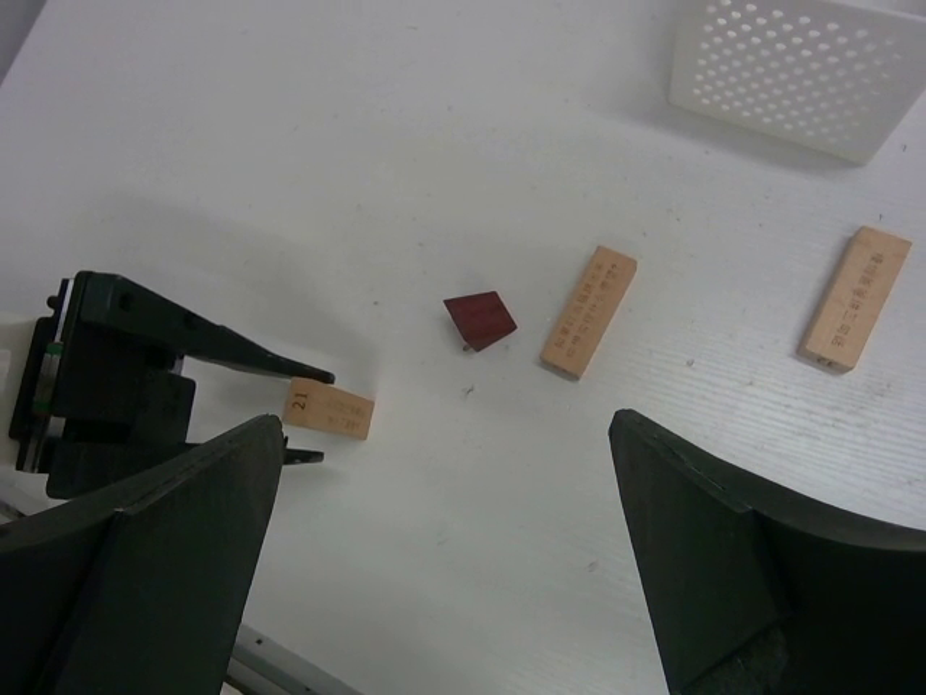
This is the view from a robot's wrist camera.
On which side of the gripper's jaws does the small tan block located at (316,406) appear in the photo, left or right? Left.
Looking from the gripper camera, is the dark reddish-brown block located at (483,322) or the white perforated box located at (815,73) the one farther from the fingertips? The white perforated box.
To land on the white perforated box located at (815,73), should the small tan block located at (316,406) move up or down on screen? Up.
